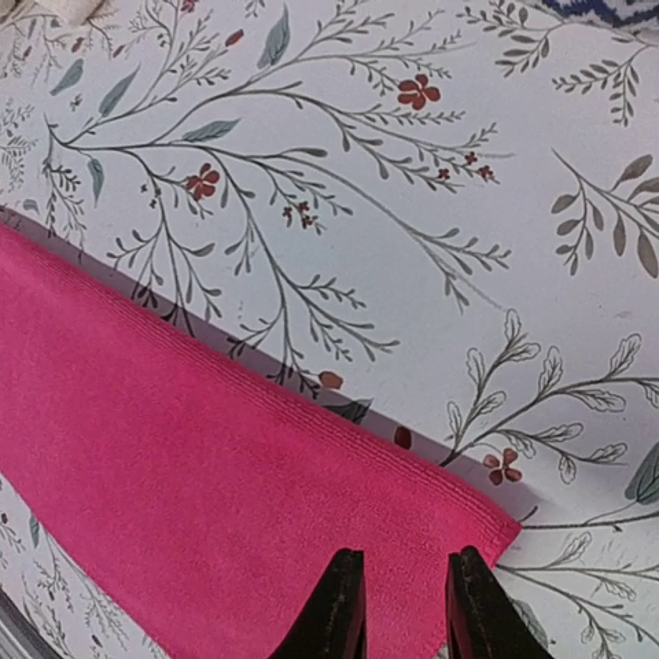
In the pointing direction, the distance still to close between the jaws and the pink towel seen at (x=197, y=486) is 6.1 centimetres.
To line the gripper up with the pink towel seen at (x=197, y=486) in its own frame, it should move 8.1 centimetres to the left and 4.1 centimetres down.
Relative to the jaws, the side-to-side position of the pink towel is 8.1 centimetres to the left.
